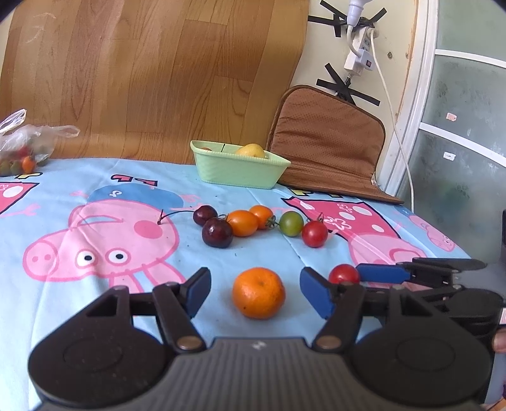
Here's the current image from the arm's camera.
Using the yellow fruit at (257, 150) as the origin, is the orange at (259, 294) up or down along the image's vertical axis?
down

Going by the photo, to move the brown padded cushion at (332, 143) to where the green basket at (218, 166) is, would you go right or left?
left

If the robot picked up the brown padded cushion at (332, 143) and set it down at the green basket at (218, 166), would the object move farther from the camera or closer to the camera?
closer

